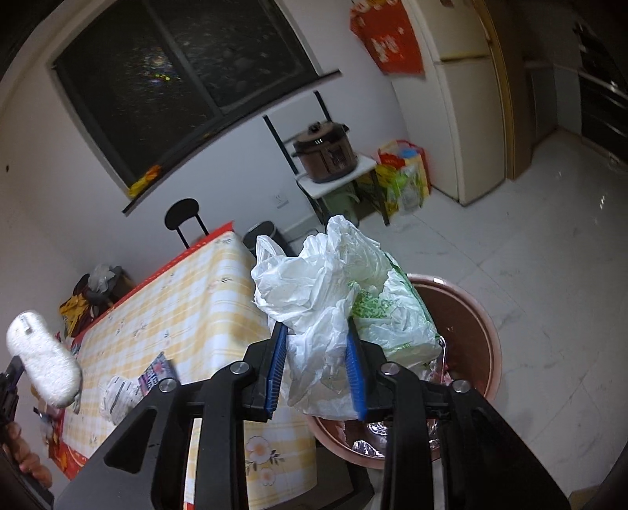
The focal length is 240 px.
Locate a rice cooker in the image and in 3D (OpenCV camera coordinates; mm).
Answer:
(326,151), at (63, -504, 1032)

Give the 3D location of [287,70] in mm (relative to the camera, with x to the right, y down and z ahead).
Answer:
(-160, -1197, 1166)

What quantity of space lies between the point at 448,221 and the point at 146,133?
189.4cm

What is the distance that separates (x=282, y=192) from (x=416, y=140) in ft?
3.099

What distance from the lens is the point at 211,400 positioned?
0.058m

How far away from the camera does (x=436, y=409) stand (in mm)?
60

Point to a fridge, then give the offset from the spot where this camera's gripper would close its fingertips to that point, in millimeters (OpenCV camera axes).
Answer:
(463,98), offset (728, -820, 665)

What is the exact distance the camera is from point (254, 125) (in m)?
1.198

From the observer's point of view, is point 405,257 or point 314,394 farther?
point 405,257

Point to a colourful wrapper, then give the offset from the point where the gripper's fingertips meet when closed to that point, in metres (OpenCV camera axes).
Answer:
[155,373], offset (-0.284, 0.166, 0.204)

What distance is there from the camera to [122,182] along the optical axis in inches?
44.30

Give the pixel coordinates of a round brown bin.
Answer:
[475,330]

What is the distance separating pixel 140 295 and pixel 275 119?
3.772ft

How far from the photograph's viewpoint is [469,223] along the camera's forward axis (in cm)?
115.2

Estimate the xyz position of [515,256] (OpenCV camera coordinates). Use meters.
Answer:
(1.009, -0.021, 0.887)

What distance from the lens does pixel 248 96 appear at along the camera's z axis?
1195 mm

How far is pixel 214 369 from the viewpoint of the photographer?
264mm

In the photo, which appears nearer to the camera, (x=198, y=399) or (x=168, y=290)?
(x=198, y=399)

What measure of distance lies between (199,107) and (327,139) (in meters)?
0.837

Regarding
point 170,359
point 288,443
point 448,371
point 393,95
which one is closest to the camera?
point 288,443

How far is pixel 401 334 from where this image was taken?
123mm
